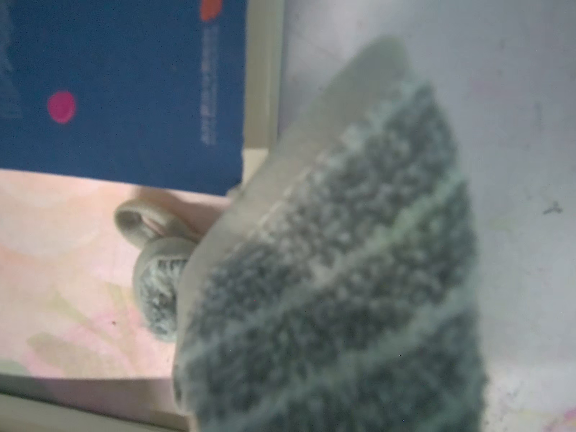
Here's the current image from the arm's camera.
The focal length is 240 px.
[request] depth check: the surface at [115, 189] beyond the surface at [244, 382]? Write 1 for yes and 0 for no.
[reply] 1
[request] What distance is the surface at [83, 73] from the camera at? I need it in centimetres.
[reply] 6.9 cm
[request] Compare the surface at [68, 80] with the surface at [87, 285]: which one is closer to the camera?
[reply] the surface at [68, 80]
[request] what is distance between the surface at [115, 189] and the surface at [83, 73]
I need it in centimetres.
[reply] 3.6 cm
[request] What's the camera depth reading for the surface at [243, 367]? I need it in centimetres.
[reply] 6.3 cm
[request] Find the real distance, not the image one, between the surface at [68, 80] and the surface at [87, 285]. I need it in centimetres.
[reply] 7.2 cm
